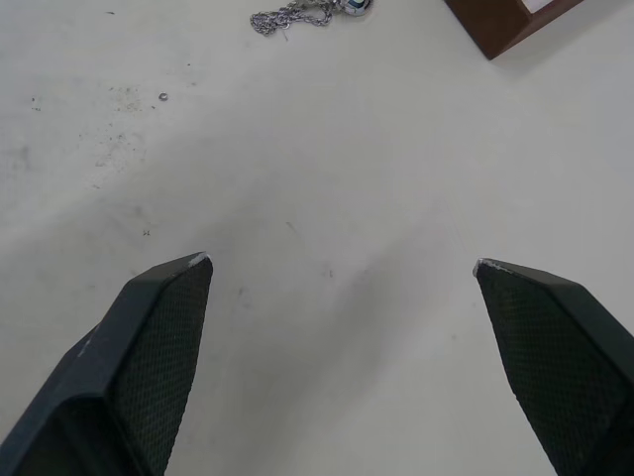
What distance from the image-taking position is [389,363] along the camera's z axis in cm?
14.2

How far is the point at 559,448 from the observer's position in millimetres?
70

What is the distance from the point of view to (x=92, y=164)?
13.7cm

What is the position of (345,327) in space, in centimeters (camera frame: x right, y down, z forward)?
(1.1, 3.4, 14.3)

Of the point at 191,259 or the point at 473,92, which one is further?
the point at 473,92

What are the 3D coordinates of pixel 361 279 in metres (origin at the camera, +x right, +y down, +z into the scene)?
(0.017, 0.016, 0.148)

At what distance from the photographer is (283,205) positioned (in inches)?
5.80

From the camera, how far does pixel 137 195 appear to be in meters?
0.138

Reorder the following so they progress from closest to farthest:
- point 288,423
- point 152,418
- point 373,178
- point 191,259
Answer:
1. point 152,418
2. point 191,259
3. point 288,423
4. point 373,178

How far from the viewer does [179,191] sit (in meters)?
0.141

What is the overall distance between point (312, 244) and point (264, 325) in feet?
0.113

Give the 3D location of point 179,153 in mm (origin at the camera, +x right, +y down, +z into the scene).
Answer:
(-51, -31, 143)

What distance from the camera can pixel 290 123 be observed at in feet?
0.505

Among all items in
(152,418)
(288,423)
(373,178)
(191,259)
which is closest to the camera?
(152,418)

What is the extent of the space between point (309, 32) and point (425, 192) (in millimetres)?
84

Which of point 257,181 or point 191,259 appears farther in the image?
point 257,181

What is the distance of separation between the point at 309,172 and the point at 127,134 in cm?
6.9

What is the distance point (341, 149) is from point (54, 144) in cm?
10.5

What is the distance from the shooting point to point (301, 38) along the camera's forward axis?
162 millimetres

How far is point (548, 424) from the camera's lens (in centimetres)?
7.3

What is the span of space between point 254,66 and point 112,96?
0.179 ft

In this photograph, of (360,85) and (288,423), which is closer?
(288,423)
